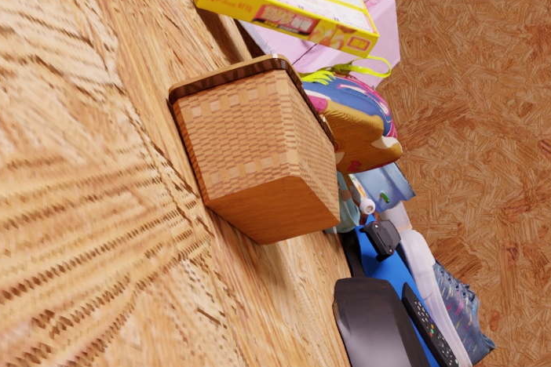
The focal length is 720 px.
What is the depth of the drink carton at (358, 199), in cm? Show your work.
Edges: (344, 173), (366, 224)
Actual size ~ 6.1 cm
Size in the image = sqrt((366 - 344)**2 + (224 - 173)**2) = 56 px
Depth = focal length * actual size / size in the image = 720 * 6.1 / 56 = 78.4 cm
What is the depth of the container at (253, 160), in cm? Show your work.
Edges: (230, 66), (289, 239)
Actual size ~ 9.8 cm
Size in the image = sqrt((289 - 230)**2 + (239 - 66)**2) = 183 px
Depth = focal length * actual size / size in the image = 720 * 9.8 / 183 = 38.6 cm
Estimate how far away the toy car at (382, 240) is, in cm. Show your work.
Edges: (371, 222), (391, 255)
Actual size ~ 4.2 cm
Size in the image = sqrt((391 - 371)**2 + (255 - 222)**2) = 39 px
Depth = focal length * actual size / size in the image = 720 * 4.2 / 39 = 77.5 cm
